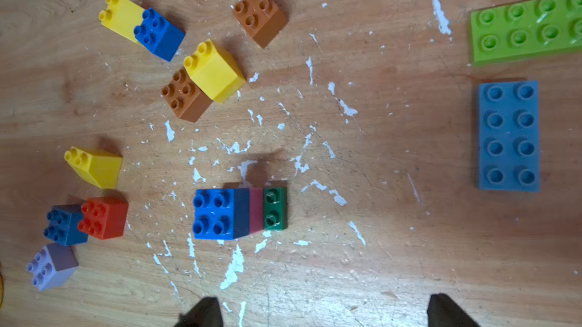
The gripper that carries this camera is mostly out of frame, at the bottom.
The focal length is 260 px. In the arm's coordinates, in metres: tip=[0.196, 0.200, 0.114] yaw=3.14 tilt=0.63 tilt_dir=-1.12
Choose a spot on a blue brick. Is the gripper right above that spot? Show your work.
Blue brick: pixel (213, 212)
Going straight down, the gripper lands at: (367, 248)
Gap right in the picture ~ -0.096 m
Gap up in the picture ~ 0.025 m
Picture right, in the arm's axes = (cos(yaw), sin(yaw)) = (cos(3.14), sin(3.14)) = (-1.000, 0.002)
Picture up, in the arm's axes = (-sin(yaw), cos(yaw)) = (-0.002, -1.000)
Move = gap right * picture right + gap up * picture up = -0.096 * (-1.000, 0.002) + 0.025 * (-0.002, -1.000) = (0.096, -0.025) m
Target = tip + move = (0.196, 0.200) + (0.096, -0.025) = (0.292, 0.175) m
Length of the move = sqrt(0.096**2 + (-0.025)**2) = 0.099 m
Lined up (within 0.02 m)? 0.099 >= 0.02, so no
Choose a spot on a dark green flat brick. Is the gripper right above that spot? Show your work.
Dark green flat brick: pixel (275, 209)
Going straight down, the gripper lands at: (367, 248)
Gap right in the picture ~ -0.071 m
Gap up in the picture ~ 0.025 m
Picture right, in the arm's axes = (cos(yaw), sin(yaw)) = (cos(3.14), sin(3.14)) = (-1.000, 0.002)
Picture up, in the arm's axes = (-sin(yaw), cos(yaw)) = (-0.002, -1.000)
Move = gap right * picture right + gap up * picture up = -0.071 * (-1.000, 0.002) + 0.025 * (-0.002, -1.000) = (0.071, -0.025) m
Target = tip + move = (0.196, 0.200) + (0.071, -0.025) = (0.267, 0.175) m
Length of the move = sqrt(0.071**2 + (-0.025)**2) = 0.075 m
Lined up (within 0.02 m)? 0.075 >= 0.02, so no
